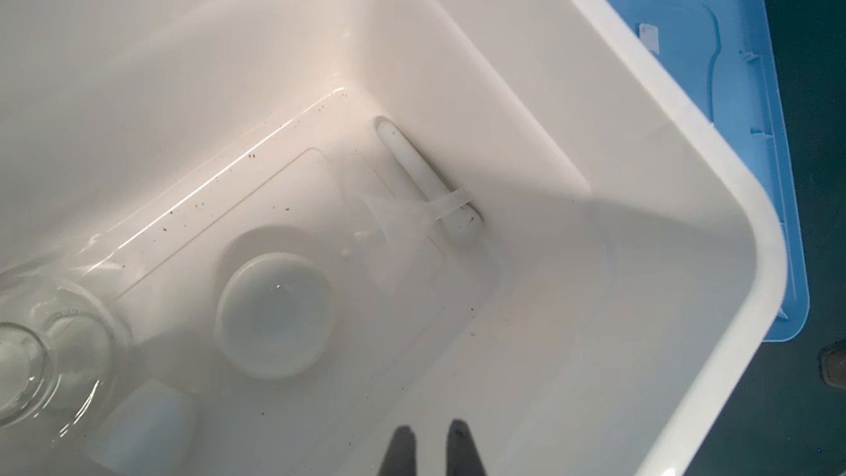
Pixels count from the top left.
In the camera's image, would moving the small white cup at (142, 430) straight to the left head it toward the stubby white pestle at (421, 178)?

no

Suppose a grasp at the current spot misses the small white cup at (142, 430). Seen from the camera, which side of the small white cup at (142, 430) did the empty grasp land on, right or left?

right

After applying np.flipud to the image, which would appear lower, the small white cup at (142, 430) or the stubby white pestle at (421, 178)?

the stubby white pestle

